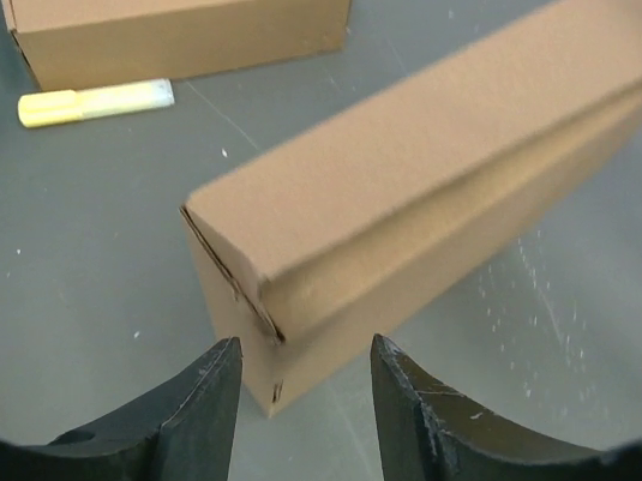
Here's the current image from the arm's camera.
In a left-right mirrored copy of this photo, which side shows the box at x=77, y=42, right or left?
right
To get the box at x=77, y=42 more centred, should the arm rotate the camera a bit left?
yes
